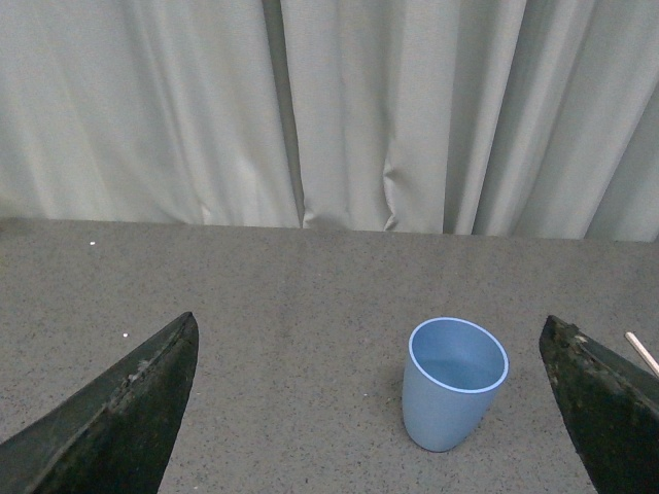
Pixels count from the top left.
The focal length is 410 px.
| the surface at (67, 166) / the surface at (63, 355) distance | 306 millimetres |
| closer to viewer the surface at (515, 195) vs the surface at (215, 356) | the surface at (215, 356) |
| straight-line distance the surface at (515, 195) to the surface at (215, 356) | 513 millimetres |
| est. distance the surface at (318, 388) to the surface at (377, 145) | 358 millimetres |
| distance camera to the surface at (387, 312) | 525 millimetres |
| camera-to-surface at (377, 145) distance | 603 millimetres |
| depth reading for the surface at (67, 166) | 599 millimetres |
